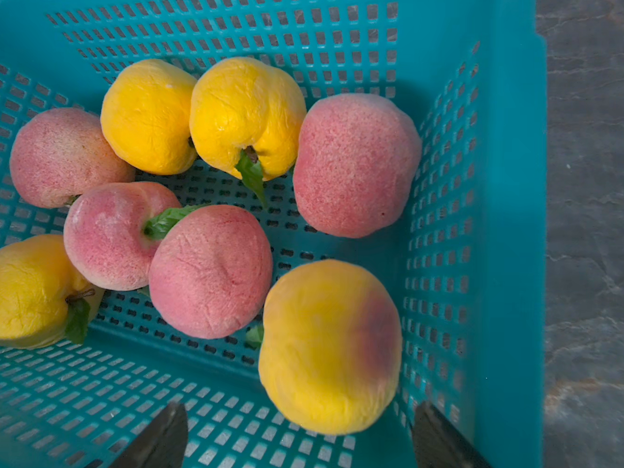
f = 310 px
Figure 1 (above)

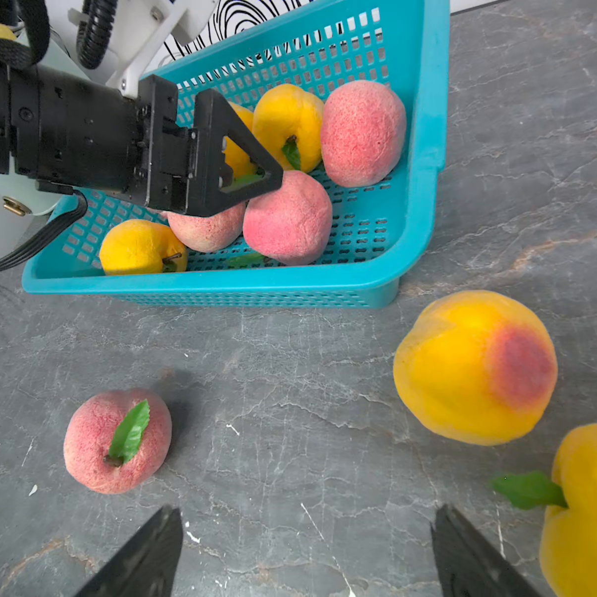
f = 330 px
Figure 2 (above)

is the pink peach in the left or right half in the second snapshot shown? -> left
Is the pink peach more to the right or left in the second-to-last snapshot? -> left
